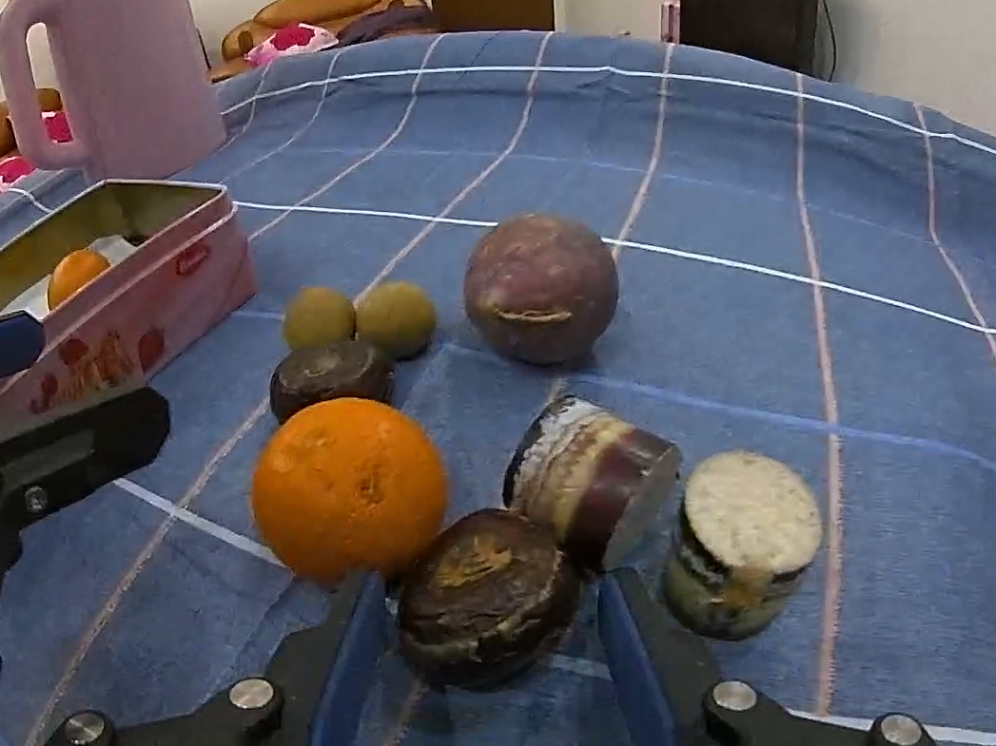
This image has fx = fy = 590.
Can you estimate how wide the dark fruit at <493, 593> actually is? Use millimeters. My estimate is 37 millimeters.
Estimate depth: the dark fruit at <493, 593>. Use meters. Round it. The dark fruit at <493, 593> sits about 0.11 meters away.
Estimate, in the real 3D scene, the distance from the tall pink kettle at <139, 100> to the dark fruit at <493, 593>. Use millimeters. About 473 millimeters, straight-line.
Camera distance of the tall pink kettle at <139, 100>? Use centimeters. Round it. Somewhere near 35 centimeters.
